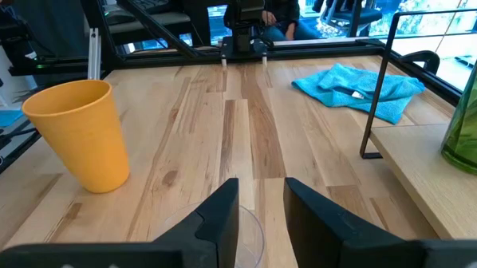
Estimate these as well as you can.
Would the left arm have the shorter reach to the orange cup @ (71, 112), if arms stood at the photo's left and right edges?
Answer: Yes.
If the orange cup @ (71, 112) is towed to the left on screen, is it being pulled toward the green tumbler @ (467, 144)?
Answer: No.
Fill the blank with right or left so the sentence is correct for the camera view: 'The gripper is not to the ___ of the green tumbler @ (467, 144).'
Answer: Right.
